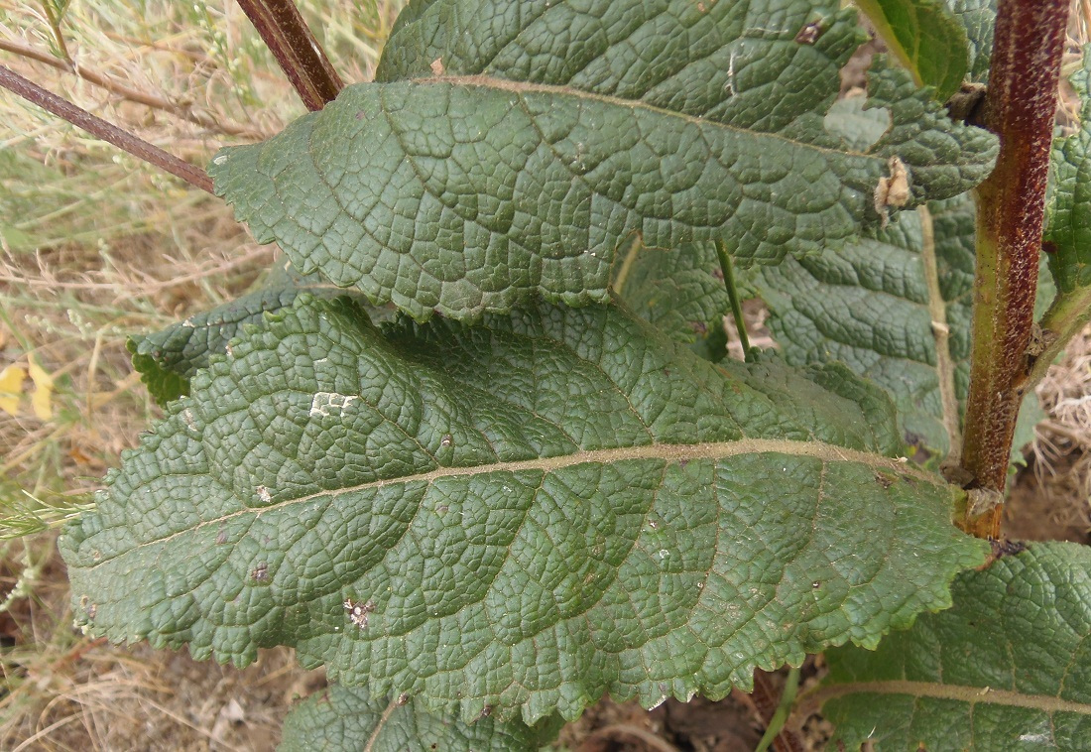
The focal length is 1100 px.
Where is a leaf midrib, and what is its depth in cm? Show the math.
Location: (596, 458)
Endpoints: (98, 564), (936, 478)
Apparent size = sqrt((936 - 98)**2 + (564 - 478)**2) = 842 px
Physical size ~ 12.5 cm
Depth = focal length * physical size / apparent size = 1100 * 12.5 / 842 = 16.3 cm
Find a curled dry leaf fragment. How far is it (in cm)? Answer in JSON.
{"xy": [892, 189], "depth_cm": 14.0}
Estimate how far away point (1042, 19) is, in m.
0.135
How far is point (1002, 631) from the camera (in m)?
0.178
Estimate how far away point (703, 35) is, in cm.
13.8
